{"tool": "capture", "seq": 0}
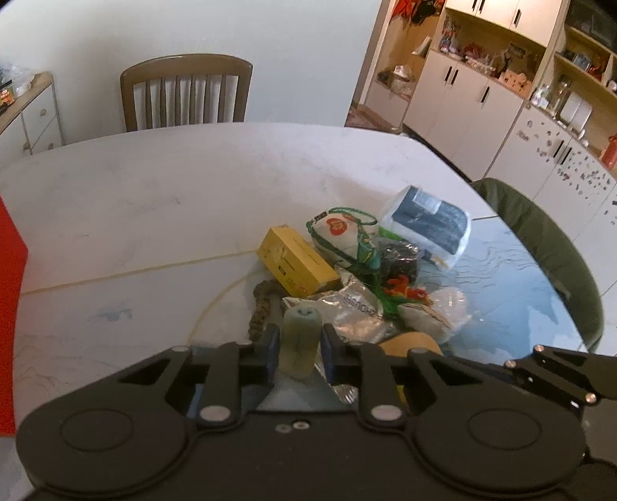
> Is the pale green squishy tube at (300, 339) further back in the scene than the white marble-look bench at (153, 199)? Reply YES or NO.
NO.
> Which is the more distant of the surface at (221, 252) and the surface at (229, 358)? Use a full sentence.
Comparing the surface at (221, 252) with the surface at (229, 358), the object at greater depth is the surface at (221, 252).
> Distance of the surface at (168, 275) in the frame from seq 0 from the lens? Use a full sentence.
The camera is separated from the surface at (168, 275) in the frame from seq 0 by 9.4 inches.
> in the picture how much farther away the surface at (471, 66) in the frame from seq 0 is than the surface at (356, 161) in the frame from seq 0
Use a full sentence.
The surface at (471, 66) in the frame from seq 0 sits deeper in the scene than the surface at (356, 161) in the frame from seq 0, by 40.1 inches.
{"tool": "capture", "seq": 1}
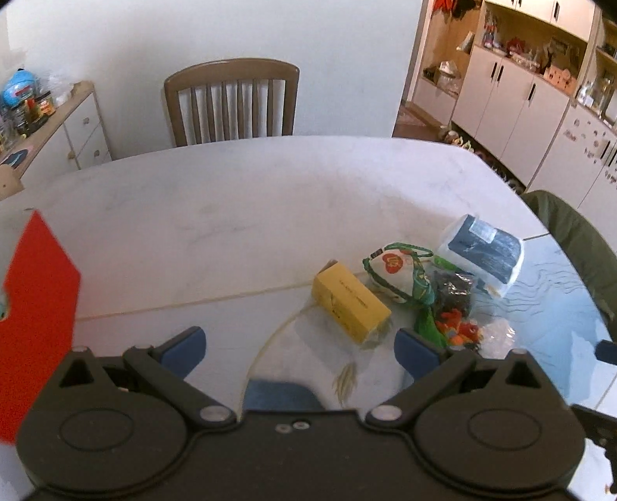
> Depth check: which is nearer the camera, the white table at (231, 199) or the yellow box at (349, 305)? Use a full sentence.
In the comparison between the white table at (231, 199) and the yellow box at (349, 305), the closer to the camera is the yellow box.
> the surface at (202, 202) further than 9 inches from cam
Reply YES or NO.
YES.
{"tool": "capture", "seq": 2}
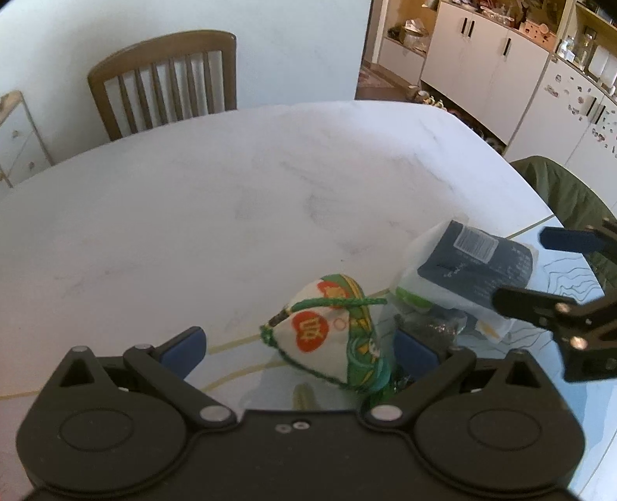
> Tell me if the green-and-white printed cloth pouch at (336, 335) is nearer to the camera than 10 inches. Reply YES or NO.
YES.
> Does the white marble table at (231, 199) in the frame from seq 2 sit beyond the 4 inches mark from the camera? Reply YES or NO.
YES.
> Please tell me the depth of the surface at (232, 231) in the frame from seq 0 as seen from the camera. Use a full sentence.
From where the picture was taken, the surface at (232, 231) in the frame from seq 0 is about 11.6 inches away.
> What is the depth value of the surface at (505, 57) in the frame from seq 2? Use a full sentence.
Along the camera's viewing axis, the surface at (505, 57) in the frame from seq 2 is 47.6 inches out.
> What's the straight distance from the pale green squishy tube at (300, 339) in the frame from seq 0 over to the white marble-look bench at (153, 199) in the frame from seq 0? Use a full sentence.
The pale green squishy tube at (300, 339) in the frame from seq 0 and the white marble-look bench at (153, 199) in the frame from seq 0 are 10.1 inches apart.
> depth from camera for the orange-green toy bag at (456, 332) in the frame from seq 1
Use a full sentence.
The depth of the orange-green toy bag at (456, 332) in the frame from seq 1 is 9.2 inches.
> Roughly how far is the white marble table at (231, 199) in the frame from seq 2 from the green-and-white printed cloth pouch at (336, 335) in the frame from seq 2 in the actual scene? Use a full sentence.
The Euclidean distance from the white marble table at (231, 199) in the frame from seq 2 to the green-and-white printed cloth pouch at (336, 335) in the frame from seq 2 measures 6.2 inches.
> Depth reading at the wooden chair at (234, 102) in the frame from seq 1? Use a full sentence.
Seen from the camera, the wooden chair at (234, 102) in the frame from seq 1 lies at a depth of 35.4 inches.
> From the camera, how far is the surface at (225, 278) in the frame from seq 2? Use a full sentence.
The distance from the camera to the surface at (225, 278) in the frame from seq 2 is 7.9 inches.
